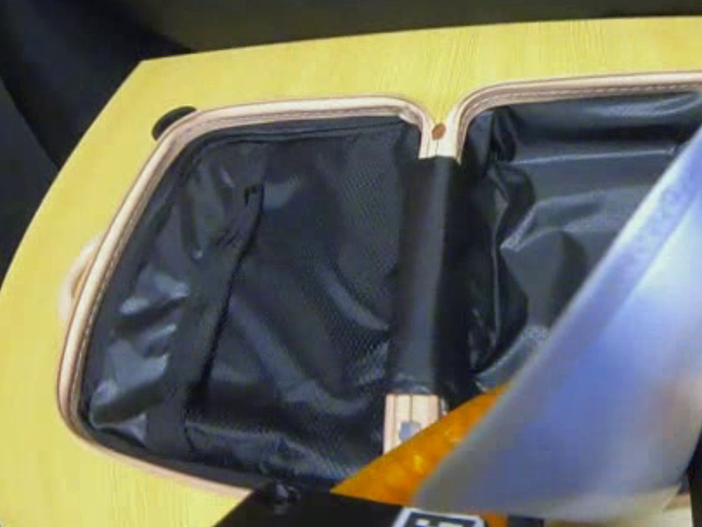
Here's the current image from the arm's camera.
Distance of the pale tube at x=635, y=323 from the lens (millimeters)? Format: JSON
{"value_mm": 84}
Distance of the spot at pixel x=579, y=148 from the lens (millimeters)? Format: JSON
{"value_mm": 369}
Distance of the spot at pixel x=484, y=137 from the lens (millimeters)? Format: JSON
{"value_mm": 373}
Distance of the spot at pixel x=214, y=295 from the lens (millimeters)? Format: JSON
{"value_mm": 349}
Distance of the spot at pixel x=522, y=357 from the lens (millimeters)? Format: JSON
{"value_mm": 300}
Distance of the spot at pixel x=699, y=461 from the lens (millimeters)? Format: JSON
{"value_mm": 89}
